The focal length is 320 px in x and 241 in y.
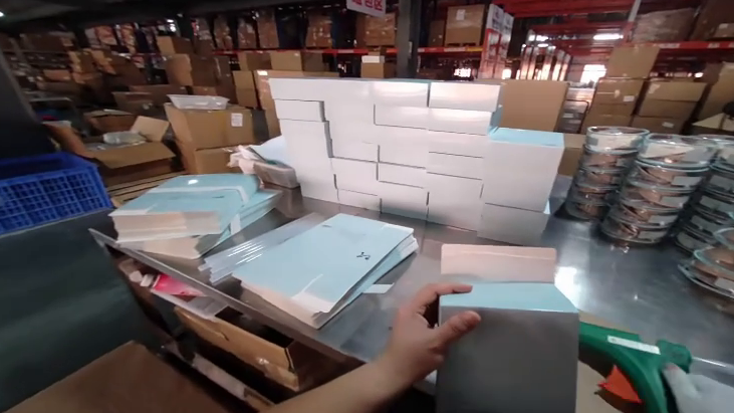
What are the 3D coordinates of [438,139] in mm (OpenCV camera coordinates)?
(165, -201, 694)

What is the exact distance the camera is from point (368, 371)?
352 millimetres

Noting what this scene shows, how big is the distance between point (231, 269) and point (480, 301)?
0.504m

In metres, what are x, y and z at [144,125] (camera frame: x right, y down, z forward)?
(-2.087, -1.030, 3.111)

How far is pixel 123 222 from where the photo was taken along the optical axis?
0.726 metres

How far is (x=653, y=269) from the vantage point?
69.7 centimetres

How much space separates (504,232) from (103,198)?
119.69 inches

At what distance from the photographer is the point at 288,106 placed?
0.829m

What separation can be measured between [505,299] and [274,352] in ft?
2.490

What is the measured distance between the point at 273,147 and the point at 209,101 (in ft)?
7.162

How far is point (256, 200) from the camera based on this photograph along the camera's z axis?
35.16 inches

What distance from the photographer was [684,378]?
0.369 metres

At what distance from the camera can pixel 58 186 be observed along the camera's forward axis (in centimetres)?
237.4

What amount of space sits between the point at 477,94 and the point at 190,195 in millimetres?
696

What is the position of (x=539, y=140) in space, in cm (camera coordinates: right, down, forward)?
(35.3, -17.8, 60.3)

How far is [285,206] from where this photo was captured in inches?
46.89

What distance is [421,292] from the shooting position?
0.369m

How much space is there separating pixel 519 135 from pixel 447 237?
0.429 meters
